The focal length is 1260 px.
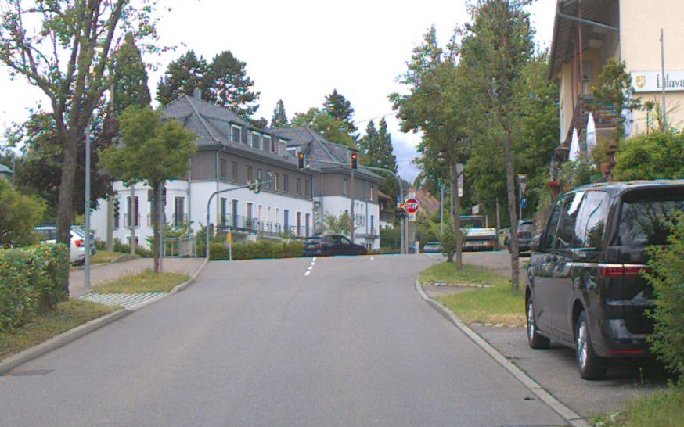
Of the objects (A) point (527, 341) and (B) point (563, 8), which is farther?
(B) point (563, 8)

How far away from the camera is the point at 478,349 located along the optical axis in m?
15.7

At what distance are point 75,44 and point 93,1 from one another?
119 centimetres

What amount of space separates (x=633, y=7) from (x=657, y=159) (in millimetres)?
16372

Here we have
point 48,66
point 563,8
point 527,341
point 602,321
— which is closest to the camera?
point 602,321

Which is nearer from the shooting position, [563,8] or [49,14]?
[49,14]

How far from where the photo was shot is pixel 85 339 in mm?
18371

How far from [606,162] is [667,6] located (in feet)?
38.4

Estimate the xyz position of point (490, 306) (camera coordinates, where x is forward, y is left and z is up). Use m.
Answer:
(20.28, -2.39, -1.44)

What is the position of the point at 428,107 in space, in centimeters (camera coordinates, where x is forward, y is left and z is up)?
(3323, -228, 267)

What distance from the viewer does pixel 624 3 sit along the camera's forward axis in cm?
4037

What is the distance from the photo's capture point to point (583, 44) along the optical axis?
49.4 meters

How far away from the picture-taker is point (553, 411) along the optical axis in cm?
1063

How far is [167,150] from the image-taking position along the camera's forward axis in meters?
33.8

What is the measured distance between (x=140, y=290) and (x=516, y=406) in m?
20.2

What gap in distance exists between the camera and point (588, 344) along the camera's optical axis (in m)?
12.7

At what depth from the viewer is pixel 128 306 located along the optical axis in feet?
83.8

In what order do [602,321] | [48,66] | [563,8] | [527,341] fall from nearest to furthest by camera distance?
[602,321] < [527,341] < [48,66] < [563,8]

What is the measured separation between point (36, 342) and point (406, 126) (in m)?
19.4

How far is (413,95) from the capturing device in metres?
34.8

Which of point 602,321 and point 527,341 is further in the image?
point 527,341

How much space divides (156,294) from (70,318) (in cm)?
895

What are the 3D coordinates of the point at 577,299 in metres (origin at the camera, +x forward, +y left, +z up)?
(12.90, -2.42, -0.84)
